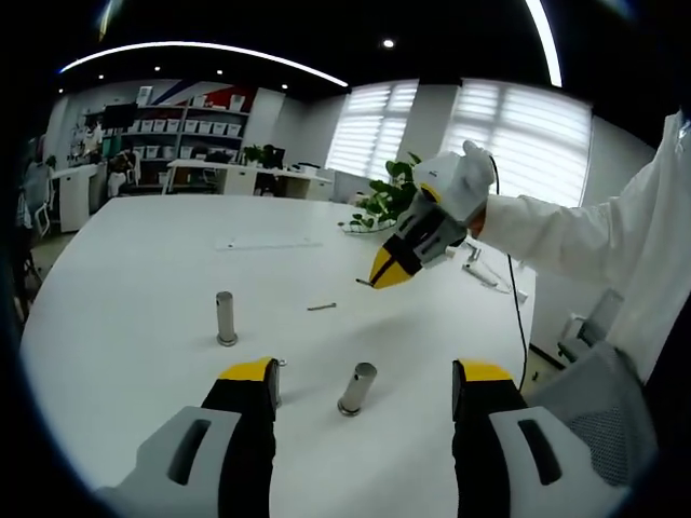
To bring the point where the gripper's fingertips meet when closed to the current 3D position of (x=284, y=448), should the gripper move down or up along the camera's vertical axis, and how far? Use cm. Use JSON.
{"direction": "down", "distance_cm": 10.2}

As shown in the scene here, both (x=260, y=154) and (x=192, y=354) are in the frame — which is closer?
(x=192, y=354)

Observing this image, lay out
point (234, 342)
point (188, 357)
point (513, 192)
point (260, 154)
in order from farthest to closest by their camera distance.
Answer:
point (260, 154) → point (513, 192) → point (234, 342) → point (188, 357)

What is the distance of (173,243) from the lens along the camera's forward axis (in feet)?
1.252

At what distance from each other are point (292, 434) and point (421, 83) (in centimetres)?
367.5

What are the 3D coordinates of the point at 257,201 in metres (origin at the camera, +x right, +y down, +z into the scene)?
(-0.448, -0.272, 0.905)

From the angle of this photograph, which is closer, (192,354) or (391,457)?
(391,457)

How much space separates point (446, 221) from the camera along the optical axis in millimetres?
249

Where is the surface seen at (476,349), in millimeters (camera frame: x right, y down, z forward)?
(212, 156, 354)

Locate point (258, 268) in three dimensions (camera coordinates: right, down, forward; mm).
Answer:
(-196, 10, 412)

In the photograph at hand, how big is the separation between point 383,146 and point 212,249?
328.4 cm

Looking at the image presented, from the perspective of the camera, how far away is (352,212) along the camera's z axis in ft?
4.029

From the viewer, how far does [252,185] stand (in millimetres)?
2549

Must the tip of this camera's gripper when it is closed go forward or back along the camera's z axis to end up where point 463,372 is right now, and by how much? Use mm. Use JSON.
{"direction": "back", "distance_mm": 29}

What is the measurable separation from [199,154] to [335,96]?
10.476 ft

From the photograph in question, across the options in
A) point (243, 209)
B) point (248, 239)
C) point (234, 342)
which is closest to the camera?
point (234, 342)

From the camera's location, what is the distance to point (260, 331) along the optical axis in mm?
268

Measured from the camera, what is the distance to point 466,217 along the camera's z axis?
21.4 centimetres

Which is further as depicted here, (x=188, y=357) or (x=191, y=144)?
(x=191, y=144)

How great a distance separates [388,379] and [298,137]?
19.151 feet

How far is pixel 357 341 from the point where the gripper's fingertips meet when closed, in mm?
199

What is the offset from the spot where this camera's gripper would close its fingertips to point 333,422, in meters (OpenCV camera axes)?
(-0.029, 0.097, 0.067)

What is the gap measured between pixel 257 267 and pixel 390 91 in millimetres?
3836

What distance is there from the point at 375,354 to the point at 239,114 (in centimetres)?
554.5

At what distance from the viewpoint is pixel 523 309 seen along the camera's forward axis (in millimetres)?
596

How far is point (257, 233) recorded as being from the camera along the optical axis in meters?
0.565

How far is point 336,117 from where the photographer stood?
3873 mm
